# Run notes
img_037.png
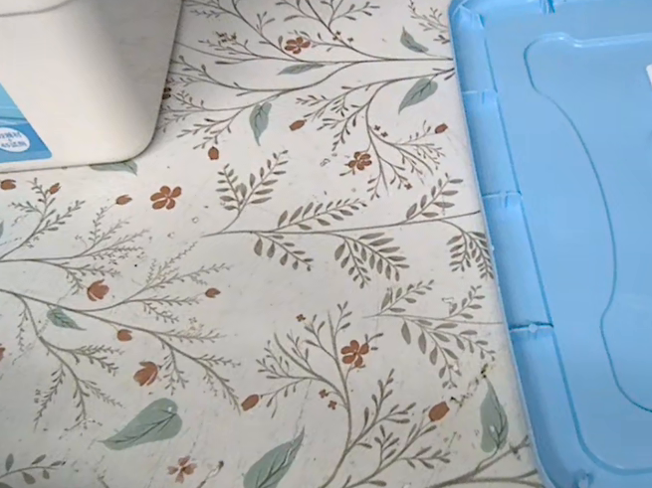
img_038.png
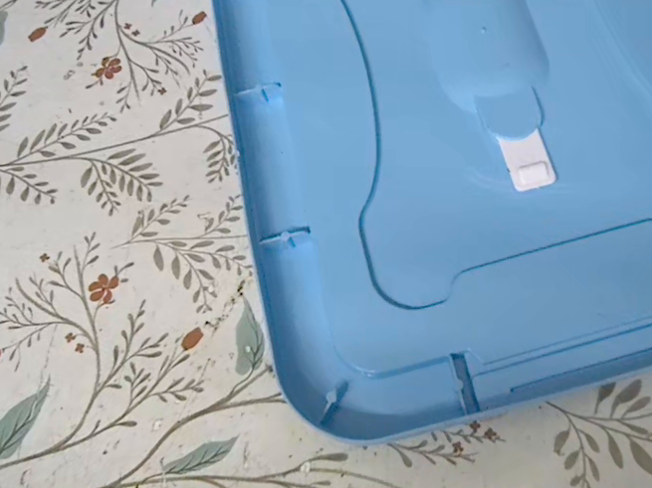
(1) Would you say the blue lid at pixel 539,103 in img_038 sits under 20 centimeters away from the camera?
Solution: no
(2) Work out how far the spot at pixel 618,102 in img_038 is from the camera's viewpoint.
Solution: 29.1 centimeters.
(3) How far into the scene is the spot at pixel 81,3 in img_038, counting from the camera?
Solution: Close to 38.1 centimeters.
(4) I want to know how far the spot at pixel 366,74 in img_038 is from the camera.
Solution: 32.2 centimeters.
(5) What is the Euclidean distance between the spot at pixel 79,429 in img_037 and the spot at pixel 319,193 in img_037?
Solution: They're about 15.7 centimeters apart.
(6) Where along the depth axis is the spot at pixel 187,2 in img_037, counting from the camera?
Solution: The depth is 48.6 centimeters.
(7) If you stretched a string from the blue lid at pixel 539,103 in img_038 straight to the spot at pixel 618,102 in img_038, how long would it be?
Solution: 3.6 centimeters
